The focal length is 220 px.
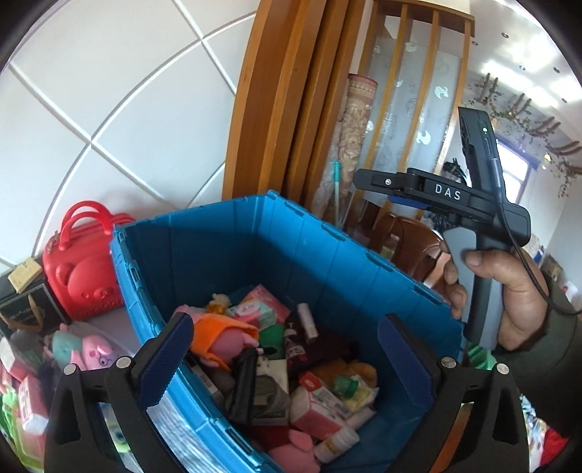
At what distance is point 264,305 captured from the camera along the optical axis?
0.485m

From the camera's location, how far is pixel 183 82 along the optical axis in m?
0.462

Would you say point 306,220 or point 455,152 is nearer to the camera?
point 306,220

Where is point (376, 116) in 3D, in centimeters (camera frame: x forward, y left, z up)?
(110.8, -53.3, 77.6)

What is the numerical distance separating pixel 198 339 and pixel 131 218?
37.6 cm

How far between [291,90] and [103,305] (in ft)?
2.735

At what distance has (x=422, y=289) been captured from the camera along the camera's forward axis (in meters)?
0.362

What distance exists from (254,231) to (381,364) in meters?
0.463

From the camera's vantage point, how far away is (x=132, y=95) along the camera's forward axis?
37.6cm

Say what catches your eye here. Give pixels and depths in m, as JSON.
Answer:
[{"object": "blue crate", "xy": [327, 255], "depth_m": 0.485}]

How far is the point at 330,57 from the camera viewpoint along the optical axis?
606 mm

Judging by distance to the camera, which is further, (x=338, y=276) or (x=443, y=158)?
(x=443, y=158)

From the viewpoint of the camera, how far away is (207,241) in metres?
0.503

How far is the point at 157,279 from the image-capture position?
43.7 centimetres

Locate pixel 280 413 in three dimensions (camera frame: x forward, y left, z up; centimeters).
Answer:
(28.9, 1.2, -26.9)

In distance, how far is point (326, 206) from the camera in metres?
1.148

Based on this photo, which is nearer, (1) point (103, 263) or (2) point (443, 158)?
(1) point (103, 263)

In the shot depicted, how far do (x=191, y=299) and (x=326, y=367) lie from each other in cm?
37.1
